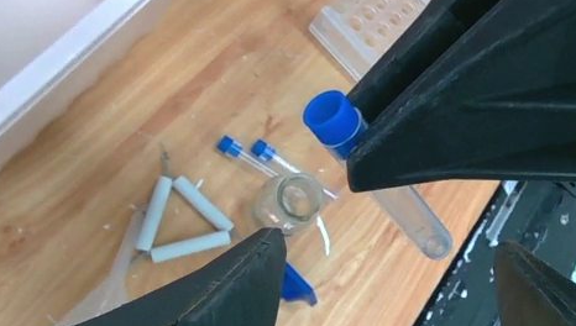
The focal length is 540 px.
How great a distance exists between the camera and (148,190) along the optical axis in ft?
1.362

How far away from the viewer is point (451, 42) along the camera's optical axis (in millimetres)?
135

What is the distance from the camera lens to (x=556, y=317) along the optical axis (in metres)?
0.082

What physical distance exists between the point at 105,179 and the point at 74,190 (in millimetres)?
21

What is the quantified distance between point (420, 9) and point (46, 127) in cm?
34.9

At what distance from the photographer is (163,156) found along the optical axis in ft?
1.393

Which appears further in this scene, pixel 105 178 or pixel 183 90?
pixel 183 90

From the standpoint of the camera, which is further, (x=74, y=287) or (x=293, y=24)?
(x=293, y=24)

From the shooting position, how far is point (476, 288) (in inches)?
18.61

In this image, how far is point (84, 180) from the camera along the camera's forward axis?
1.330 feet

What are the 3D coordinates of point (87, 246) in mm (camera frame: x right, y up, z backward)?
(-135, -58, -395)

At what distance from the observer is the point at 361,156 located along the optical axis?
13.4 centimetres

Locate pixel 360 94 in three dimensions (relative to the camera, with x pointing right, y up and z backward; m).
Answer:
(0.020, 0.018, -0.142)

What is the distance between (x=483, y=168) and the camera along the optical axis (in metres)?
0.140

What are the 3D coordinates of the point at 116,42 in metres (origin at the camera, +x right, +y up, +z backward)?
(-0.108, 0.078, -0.372)

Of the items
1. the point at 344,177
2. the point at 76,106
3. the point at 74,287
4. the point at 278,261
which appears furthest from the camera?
the point at 344,177

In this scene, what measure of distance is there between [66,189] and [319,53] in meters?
0.232

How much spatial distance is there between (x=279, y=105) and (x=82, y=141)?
0.151 m

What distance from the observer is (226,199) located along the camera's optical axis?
0.430 metres

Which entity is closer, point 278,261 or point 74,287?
point 278,261

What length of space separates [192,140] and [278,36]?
0.122 metres

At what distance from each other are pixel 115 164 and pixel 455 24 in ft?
1.074

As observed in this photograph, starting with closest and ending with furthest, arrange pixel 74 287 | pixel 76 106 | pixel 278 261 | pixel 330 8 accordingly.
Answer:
pixel 278 261 < pixel 74 287 < pixel 76 106 < pixel 330 8
